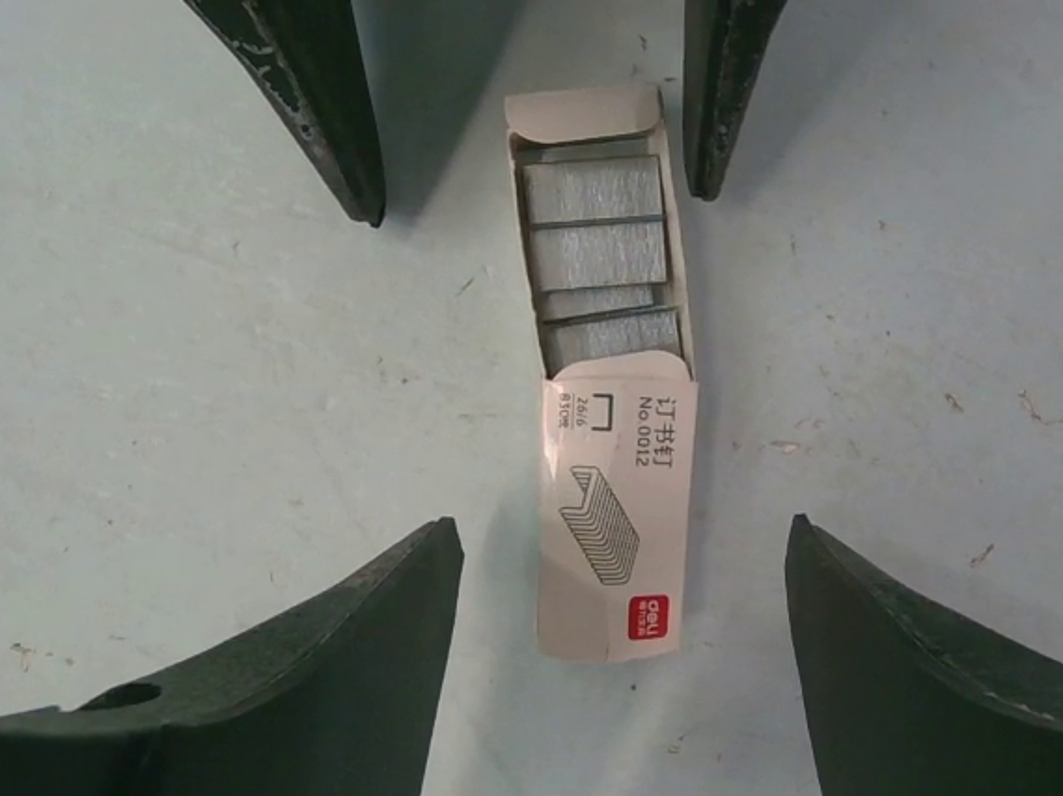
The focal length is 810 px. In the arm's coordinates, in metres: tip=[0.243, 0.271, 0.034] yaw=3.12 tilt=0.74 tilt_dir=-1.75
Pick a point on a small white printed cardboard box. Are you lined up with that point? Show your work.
Small white printed cardboard box: pixel (623, 396)
Spot straight below the gripper: (617, 536)
Gap right in the picture ≈ 0.001 m
Gap up in the picture ≈ 0.026 m
Picture right, in the arm's axes = (cos(yaw), sin(yaw)) = (cos(3.12), sin(3.12)) = (-1.000, 0.022)
Picture up, in the arm's axes = (-sin(yaw), cos(yaw)) = (-0.022, -1.000)
Move = gap right × picture right + gap up × picture up = 0.001 × (-1.000, 0.022) + 0.026 × (-0.022, -1.000) = (-0.002, -0.026) m
Goal = tip + move = (0.243, 0.271) + (-0.002, -0.026) = (0.241, 0.245) m
Length of the move = √((-0.002)² + (-0.026)²) = 0.026 m
Lined up (within 0.02 m)? 0.026 ≥ 0.02, so no
